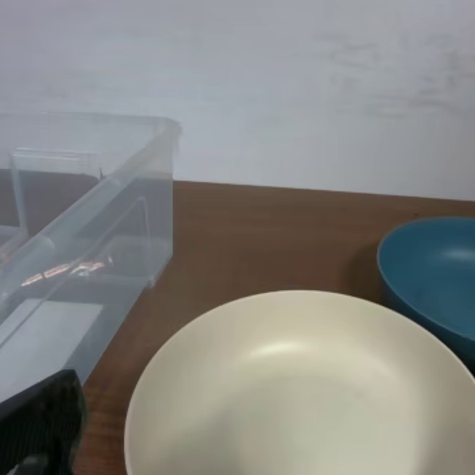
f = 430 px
Robot self-check: advance 11 centimetres in gripper direction; still short of the bowl at pixel (302, 383)?
Yes
Could you work out how far sideways the hand has to go to line up with the bowl at pixel (302, 383)?
Right 1 centimetre
